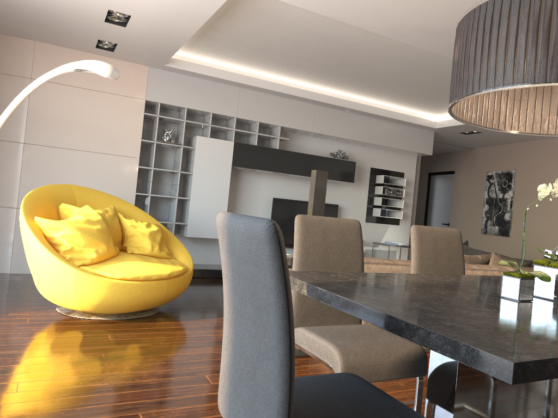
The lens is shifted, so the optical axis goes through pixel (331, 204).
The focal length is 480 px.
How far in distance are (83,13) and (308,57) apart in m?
2.25

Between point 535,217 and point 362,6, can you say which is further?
point 535,217

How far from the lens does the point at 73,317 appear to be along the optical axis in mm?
3630

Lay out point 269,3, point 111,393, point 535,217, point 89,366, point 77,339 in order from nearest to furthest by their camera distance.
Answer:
point 111,393
point 89,366
point 77,339
point 269,3
point 535,217

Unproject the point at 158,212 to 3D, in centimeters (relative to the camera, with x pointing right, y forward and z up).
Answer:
(-223, 617, -11)

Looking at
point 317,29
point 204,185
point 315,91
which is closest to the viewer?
point 317,29

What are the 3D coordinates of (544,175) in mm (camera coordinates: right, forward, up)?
(3410, 7696, 462)

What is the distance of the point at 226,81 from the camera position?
6.06 m

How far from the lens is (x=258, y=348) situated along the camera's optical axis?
105 cm

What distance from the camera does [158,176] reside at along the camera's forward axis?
616 cm

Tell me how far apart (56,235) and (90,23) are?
213cm

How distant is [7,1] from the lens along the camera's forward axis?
409cm

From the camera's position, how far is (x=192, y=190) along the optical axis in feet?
19.8

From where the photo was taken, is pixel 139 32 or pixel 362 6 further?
pixel 139 32

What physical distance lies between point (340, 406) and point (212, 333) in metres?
2.54

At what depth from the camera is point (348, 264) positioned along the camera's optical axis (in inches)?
91.1

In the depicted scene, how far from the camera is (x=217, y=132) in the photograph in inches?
257

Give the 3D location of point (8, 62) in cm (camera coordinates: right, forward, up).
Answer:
(-339, 504, 149)

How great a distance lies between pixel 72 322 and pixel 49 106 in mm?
2835

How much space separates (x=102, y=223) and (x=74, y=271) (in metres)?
0.64

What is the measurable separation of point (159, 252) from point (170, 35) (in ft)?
6.69

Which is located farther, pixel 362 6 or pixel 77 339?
pixel 362 6

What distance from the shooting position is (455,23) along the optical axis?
3613 millimetres
